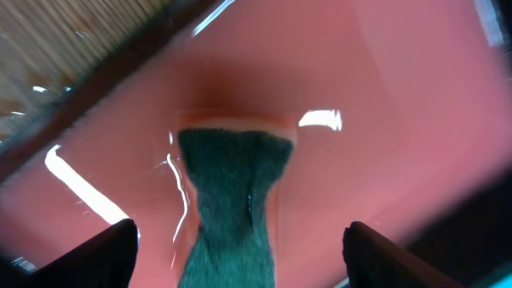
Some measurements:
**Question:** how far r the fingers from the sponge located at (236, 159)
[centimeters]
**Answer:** 3.0

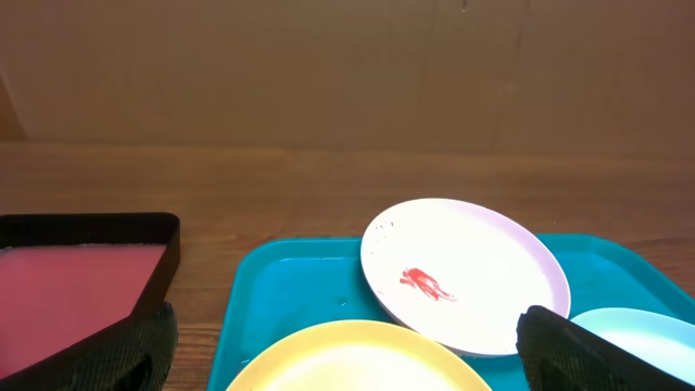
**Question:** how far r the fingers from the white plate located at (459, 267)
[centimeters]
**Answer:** 27.6

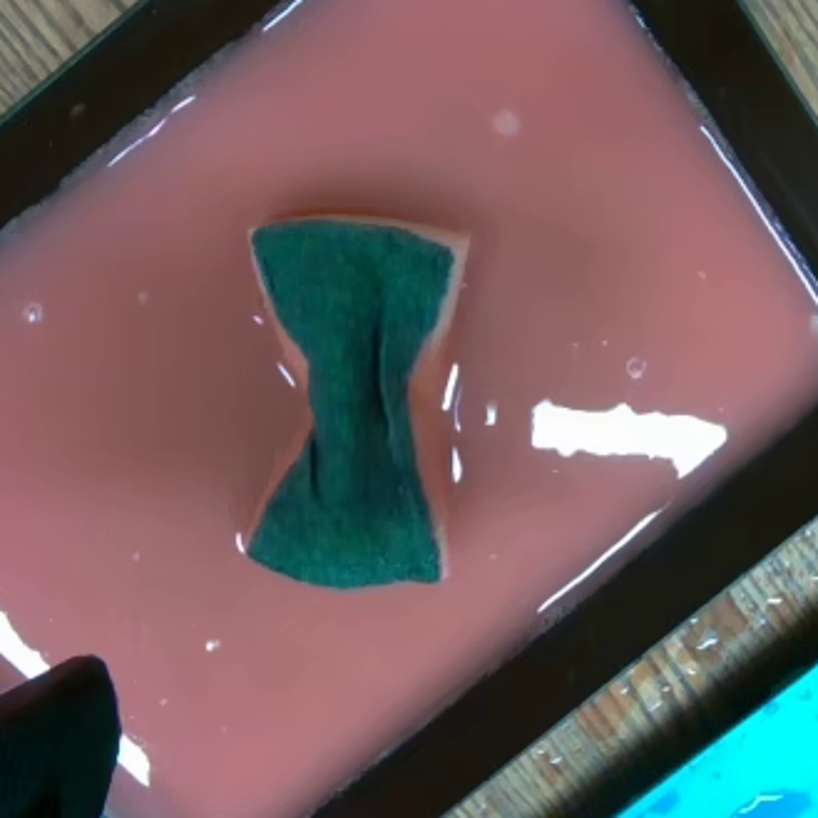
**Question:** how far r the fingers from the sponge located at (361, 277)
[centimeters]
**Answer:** 11.7

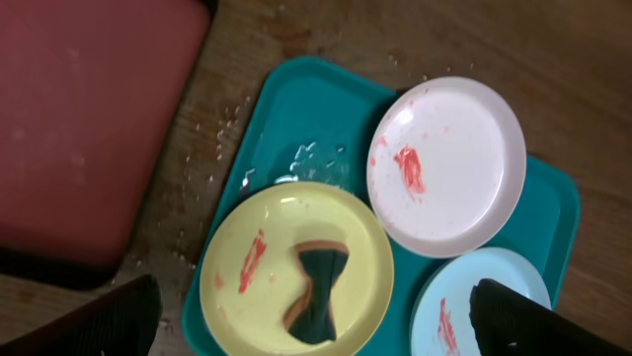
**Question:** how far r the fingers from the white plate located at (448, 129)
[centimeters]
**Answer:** 30.4

